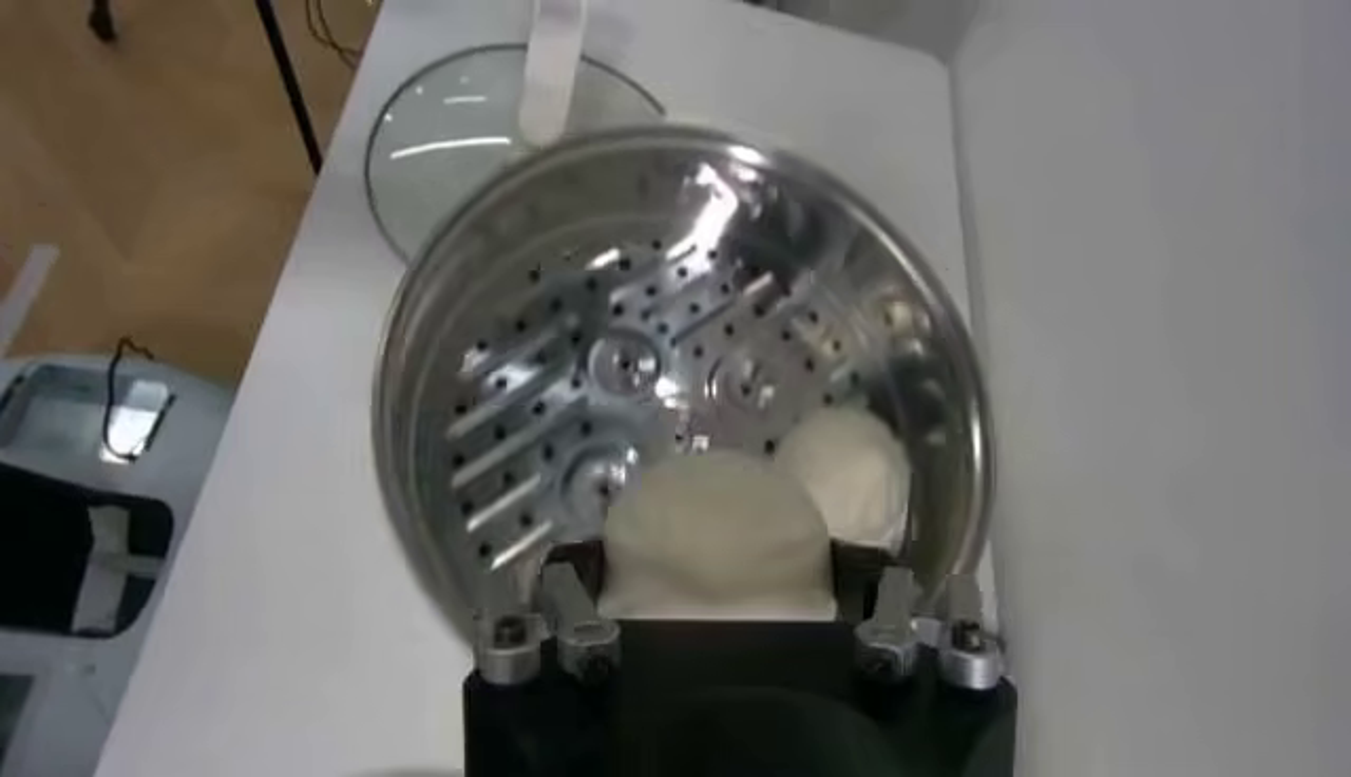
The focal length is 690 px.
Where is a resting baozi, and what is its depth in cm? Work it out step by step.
Location: (860, 469)
Edge pixels: (811, 415), (902, 539)
Apparent size = sqrt((902 - 811)**2 + (539 - 415)**2) = 154 px
Actual size ~ 8.0 cm
Distance from the camera = focal length * actual size / apparent size = 690 * 8.0 / 154 = 35.8 cm
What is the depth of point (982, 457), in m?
0.337
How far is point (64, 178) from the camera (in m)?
1.294
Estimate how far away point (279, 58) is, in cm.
106.9
